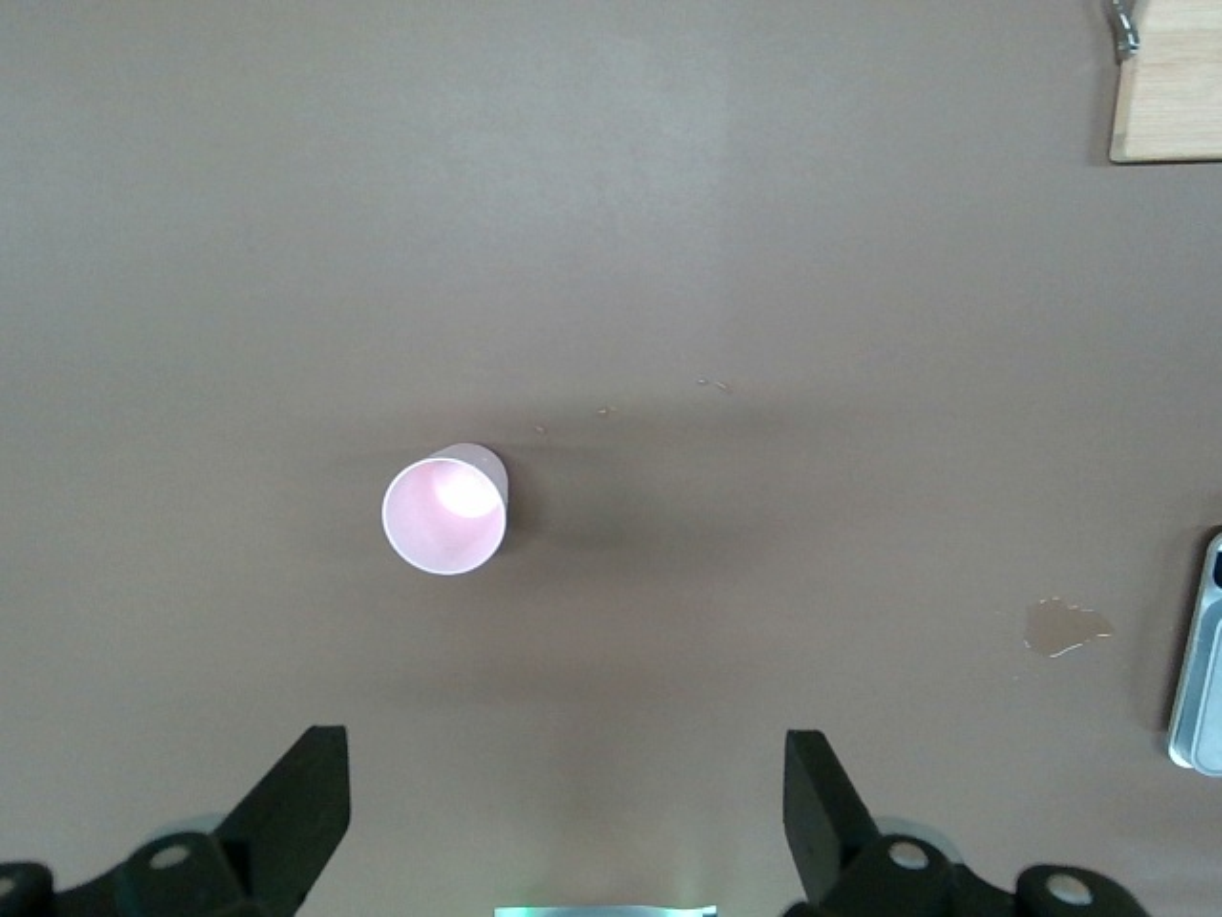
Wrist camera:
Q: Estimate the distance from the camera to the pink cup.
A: 532 millimetres.
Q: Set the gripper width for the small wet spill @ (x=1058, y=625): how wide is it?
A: 55 millimetres.
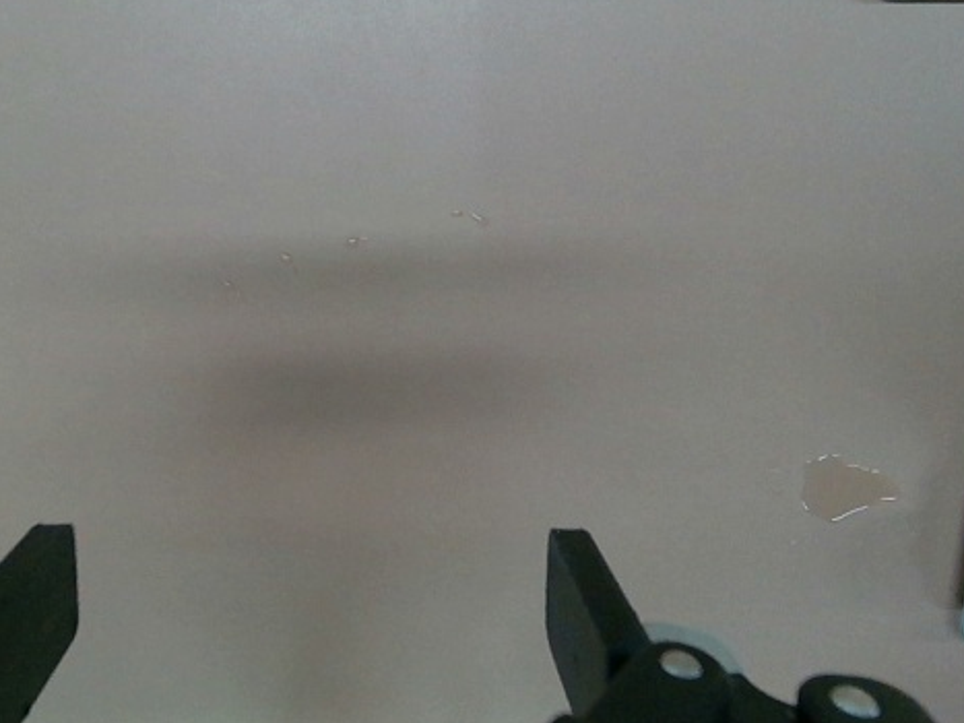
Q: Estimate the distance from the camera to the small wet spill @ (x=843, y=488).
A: 571 millimetres.
